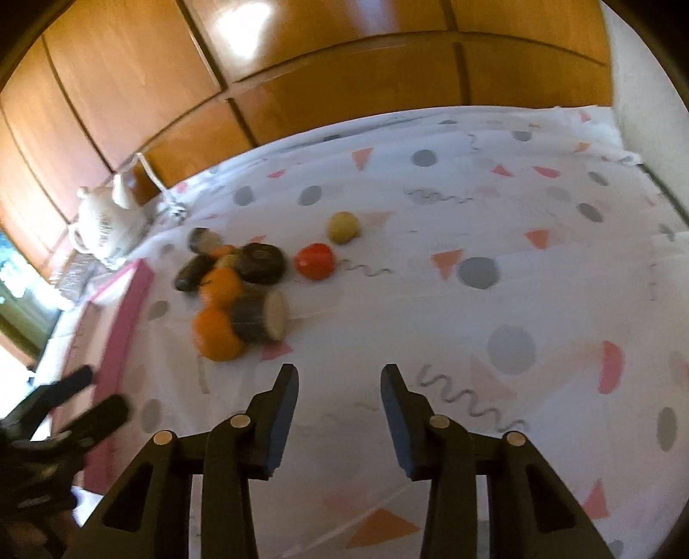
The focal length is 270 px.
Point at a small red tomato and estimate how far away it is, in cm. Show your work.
Position in the image: (314, 261)
Opposite edges: (297, 271), (333, 253)
Size in pixels = √((333 − 297)² + (271 − 253)²) = 40 px
Physical size ≈ 3.0 cm
Depth = focal length × physical size / size in pixels = 270 × 3.0 / 40 = 20.2 cm
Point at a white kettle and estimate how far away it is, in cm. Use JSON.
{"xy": [120, 228], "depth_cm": 37.6}
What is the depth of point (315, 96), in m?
0.339
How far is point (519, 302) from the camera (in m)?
0.141
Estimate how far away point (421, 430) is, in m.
0.075
